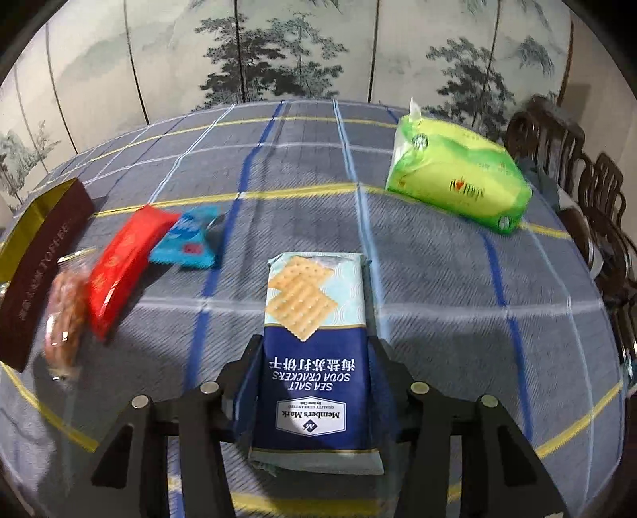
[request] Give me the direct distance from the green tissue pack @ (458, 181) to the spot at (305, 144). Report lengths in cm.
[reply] From the green tissue pack @ (458, 181) to the spot at (305, 144) it is 18.0 centimetres.
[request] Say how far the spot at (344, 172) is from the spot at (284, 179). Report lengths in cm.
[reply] The direct distance between the spot at (344, 172) and the spot at (284, 179) works out to 5.9 centimetres.
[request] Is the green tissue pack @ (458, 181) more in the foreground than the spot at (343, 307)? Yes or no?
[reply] no
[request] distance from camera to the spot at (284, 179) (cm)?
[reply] As far as I can tell, the spot at (284, 179) is 21.2 centimetres from the camera.
